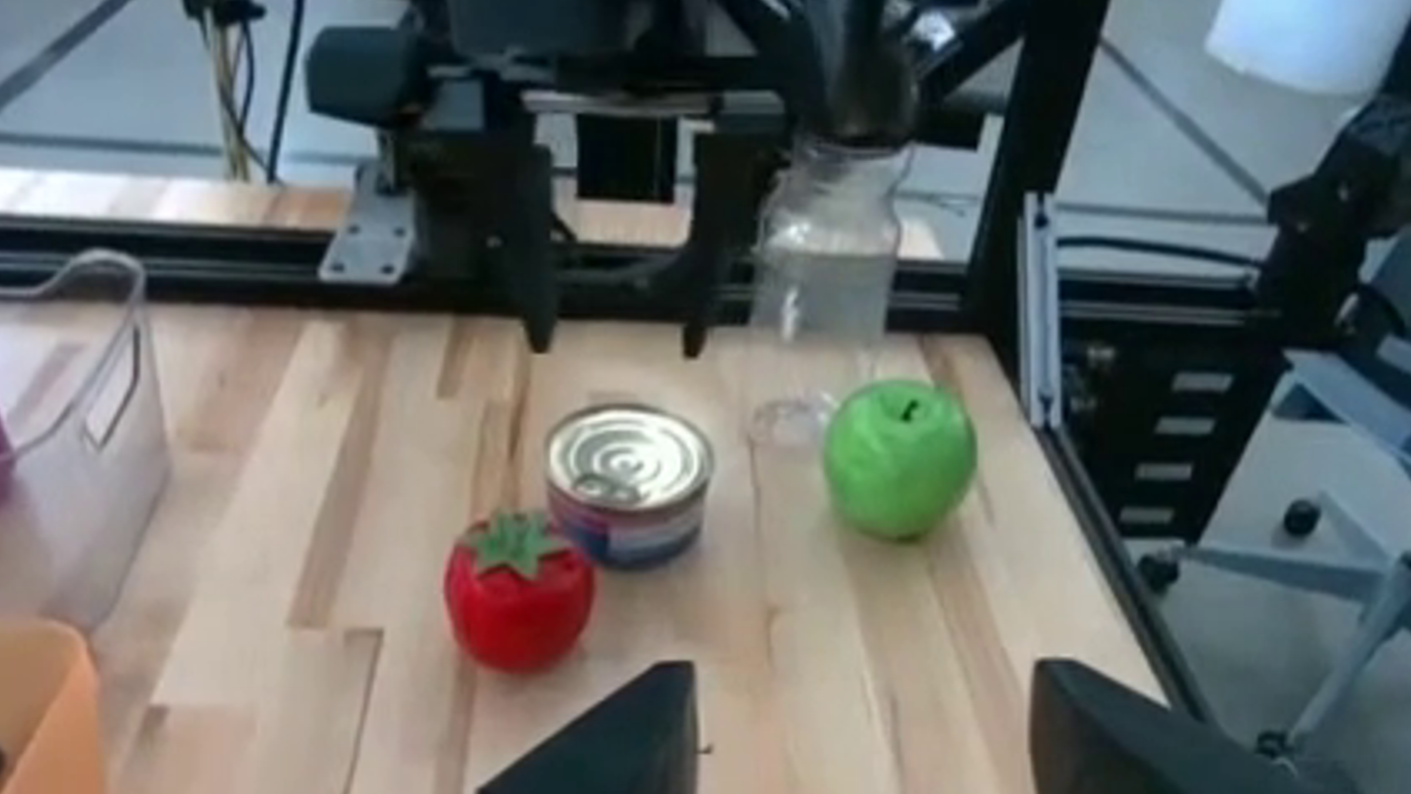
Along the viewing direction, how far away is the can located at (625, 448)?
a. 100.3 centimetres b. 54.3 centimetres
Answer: b
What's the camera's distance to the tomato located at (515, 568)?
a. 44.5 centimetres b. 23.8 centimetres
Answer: a
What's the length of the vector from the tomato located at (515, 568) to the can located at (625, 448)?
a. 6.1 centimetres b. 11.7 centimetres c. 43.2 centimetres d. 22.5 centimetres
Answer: b
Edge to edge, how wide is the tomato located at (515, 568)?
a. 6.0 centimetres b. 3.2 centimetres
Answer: a
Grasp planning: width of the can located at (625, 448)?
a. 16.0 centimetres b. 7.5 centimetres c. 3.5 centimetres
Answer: b
